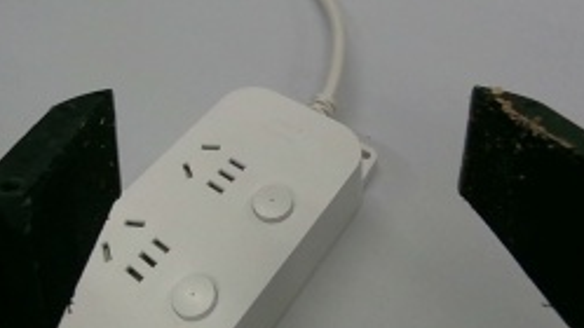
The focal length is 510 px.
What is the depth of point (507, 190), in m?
0.090
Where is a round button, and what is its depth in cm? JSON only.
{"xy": [195, 291], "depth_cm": 16.9}
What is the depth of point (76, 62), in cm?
32.1
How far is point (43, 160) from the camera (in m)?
0.075
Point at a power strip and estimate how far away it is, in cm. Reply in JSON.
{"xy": [228, 219], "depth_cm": 18.9}
